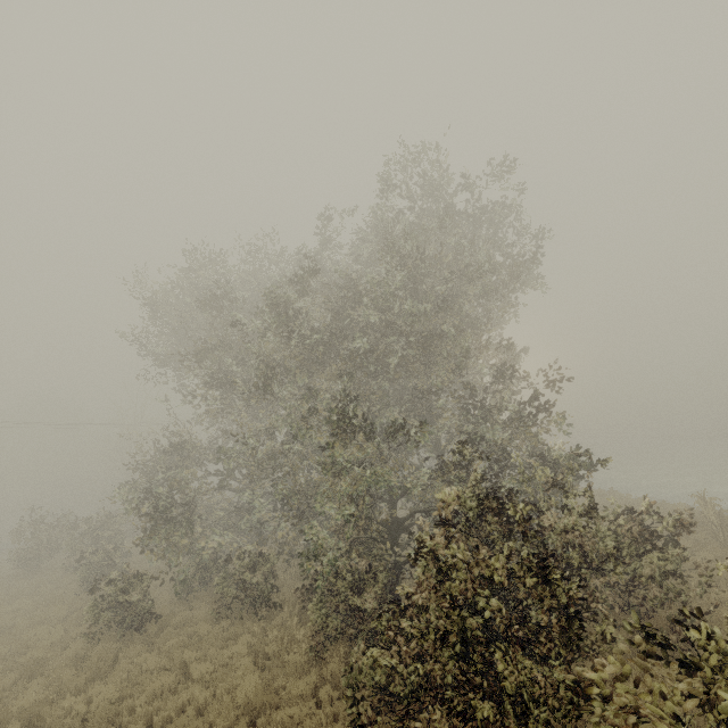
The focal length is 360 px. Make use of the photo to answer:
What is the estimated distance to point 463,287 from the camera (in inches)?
521

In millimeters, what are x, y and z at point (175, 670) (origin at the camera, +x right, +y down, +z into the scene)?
(-5386, 8771, 10414)

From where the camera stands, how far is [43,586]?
2020 centimetres

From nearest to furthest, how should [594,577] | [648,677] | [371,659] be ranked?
[648,677]
[371,659]
[594,577]

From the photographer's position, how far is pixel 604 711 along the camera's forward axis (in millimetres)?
4094

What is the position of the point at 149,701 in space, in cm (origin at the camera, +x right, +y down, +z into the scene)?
(-546, 859, 927)

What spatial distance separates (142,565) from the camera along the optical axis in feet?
70.8

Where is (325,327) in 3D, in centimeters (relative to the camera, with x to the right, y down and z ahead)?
(-128, -124, 1225)

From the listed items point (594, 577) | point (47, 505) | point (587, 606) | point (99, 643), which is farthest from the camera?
point (47, 505)

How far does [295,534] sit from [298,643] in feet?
15.5

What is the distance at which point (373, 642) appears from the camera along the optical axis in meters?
9.48

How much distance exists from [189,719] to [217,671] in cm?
255

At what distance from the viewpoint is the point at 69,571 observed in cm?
2147

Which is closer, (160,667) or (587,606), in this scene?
(587,606)

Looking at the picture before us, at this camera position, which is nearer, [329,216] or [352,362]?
[352,362]

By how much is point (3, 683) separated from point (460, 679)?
1368cm

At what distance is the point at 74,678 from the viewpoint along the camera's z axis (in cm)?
1005

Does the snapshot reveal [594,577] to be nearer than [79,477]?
Yes

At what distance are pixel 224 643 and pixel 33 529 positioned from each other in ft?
69.4

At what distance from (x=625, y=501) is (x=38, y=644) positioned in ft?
95.6

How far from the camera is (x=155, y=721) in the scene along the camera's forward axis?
8.36 meters

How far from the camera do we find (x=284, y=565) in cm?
1809

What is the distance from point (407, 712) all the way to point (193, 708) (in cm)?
622
